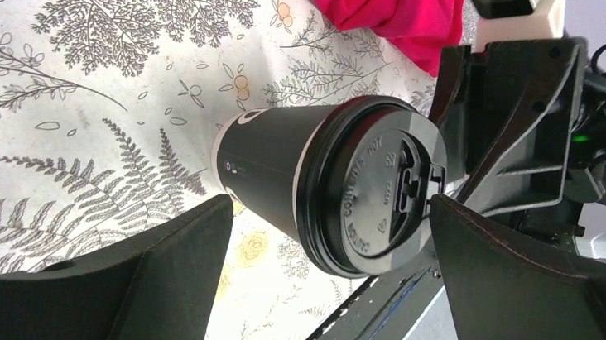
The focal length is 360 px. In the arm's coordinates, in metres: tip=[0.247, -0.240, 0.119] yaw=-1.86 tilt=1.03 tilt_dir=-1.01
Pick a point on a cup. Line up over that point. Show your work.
Cup: at (332, 167)
Going straight down, the gripper lands at: (332, 197)
Error right in the picture ≈ -0.006 m
Error up in the picture ≈ 0.015 m
Picture right, in the arm's axes = (cos(yaw), sin(yaw)) = (cos(-1.86), sin(-1.86)) = (-0.285, -0.958)
Picture up, in the arm's axes = (-sin(yaw), cos(yaw)) = (0.958, -0.285)
Move = error right · picture right + error up · picture up = -0.006 · (-0.285, -0.958) + 0.015 · (0.958, -0.285) = (0.016, 0.001) m
Goal = tip + move = (0.247, -0.240) + (0.016, 0.001) = (0.263, -0.239) m
Distance to move = √(0.016² + 0.001²) = 0.016 m
Lined up to begin with (within 0.02 m)? 0.016 < 0.02, so yes
